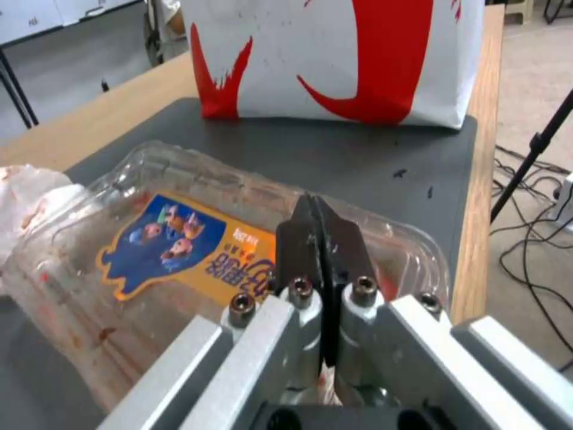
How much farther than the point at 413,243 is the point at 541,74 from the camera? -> 190.2 centimetres
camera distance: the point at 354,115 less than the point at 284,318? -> Nope
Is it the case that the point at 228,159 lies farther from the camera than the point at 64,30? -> Nope
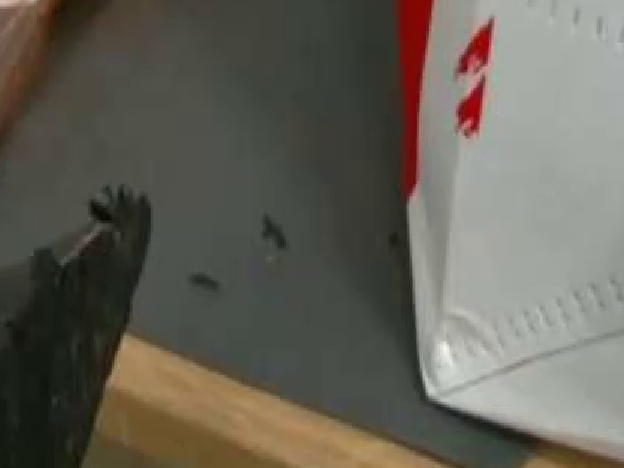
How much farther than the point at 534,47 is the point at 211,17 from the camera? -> 17.6 centimetres
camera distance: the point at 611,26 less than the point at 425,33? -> Yep
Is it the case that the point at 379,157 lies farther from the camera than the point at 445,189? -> Yep
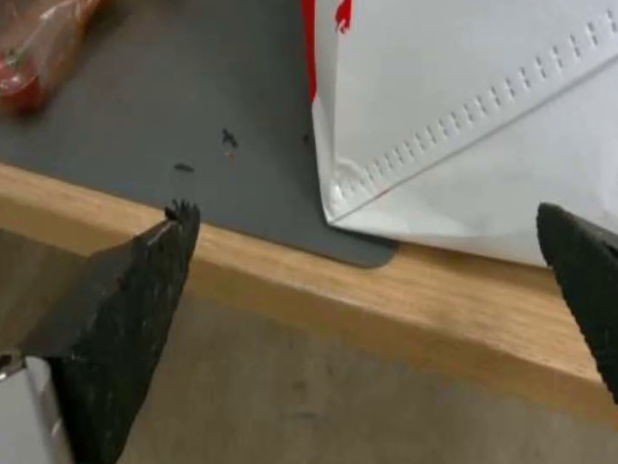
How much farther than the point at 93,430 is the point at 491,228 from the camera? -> 7.7 centimetres
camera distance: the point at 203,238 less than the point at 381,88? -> Nope
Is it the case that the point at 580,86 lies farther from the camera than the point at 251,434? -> Nope
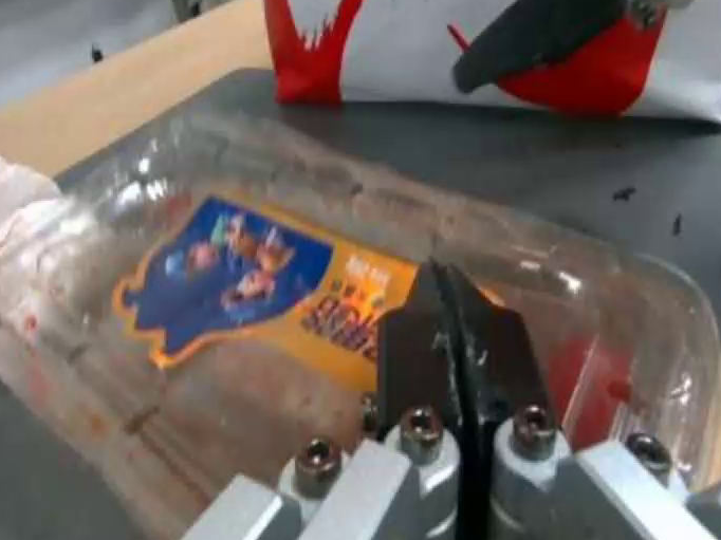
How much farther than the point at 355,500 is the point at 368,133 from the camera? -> 23.2 centimetres
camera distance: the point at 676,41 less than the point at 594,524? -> Nope
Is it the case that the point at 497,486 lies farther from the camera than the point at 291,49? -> Nope
